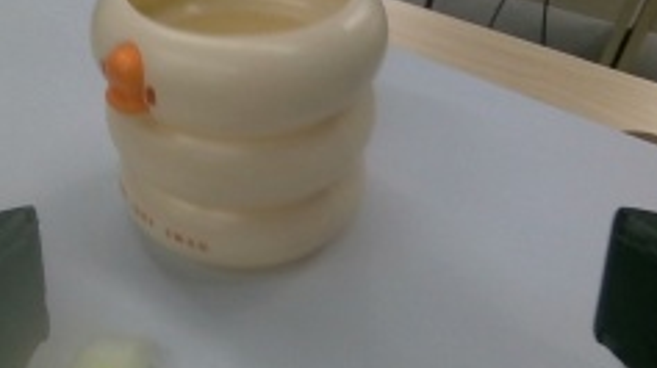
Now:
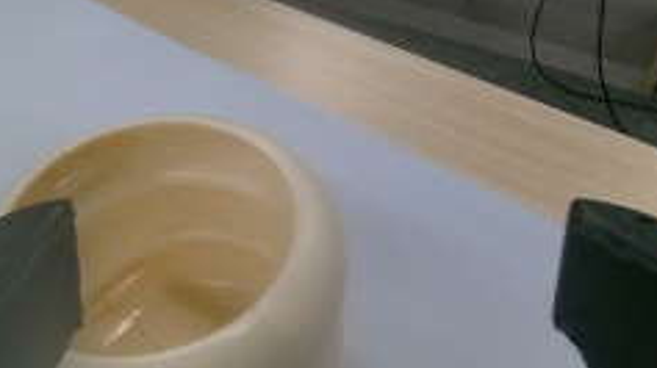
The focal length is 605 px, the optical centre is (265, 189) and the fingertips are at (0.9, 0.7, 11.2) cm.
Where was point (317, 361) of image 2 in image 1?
[361, 93]
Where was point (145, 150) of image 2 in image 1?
out of view
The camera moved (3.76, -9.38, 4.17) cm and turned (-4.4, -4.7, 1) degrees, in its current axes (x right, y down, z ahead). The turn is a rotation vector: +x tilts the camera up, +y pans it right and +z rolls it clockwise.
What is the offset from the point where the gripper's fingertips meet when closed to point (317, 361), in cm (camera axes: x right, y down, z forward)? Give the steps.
Same point in image 1: (361, 93)
Lens distortion: small
Without the rotation = (361, 93) rotated by (4.4, 4.7, -1) degrees = (412, 40)
Parallax in y = 40 - 361 = -321 px
Pixels from centre = 40 - 189 = -149 px
Depth = (focal length * move down - pixels from centre * move ahead) / parallax = (605 * (-9.38) - (-149) * 4.17) / (-321) = (-5674.9 - (-621.33)) / (-321) = -5053.57 / (-321) = 15.7 cm
Right of the camera = (x - centre x) * depth / focal length = (317 - 265) * 15.7 / 605 = 1.3 cm
Down from the camera = (y - centre y) * depth / focal length = (361 - 189) * 15.7 / 605 = 4.5 cm
From the fingertips = (right, down, depth) - fingertips = (1.3, 4.5, 15.7) - (0.9, 0.7, 11.2) = (0.4, 3.8, 4.5) cm
Would the fingertips close on that exact spot? no
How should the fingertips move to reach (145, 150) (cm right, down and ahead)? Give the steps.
Same point in image 1: out of view, so can't triangulate
Estimated depth ~ 19.0 cm
Right of the camera = (x - centre x) * depth / focal length = (145 - 265) * 19.0 / 605 = -3.8 cm
Down from the camera = (y - centre y) * depth / focal length = (150 - 189) * 19.0 / 605 = -1.2 cm
From the fingertips = (right, down, depth) - fingertips = (-3.8, -1.2, 19.0) - (0.9, 0.7, 11.2) = (-4.7, -1.9, 7.8) cm
Would the fingertips close on that exact spot? no
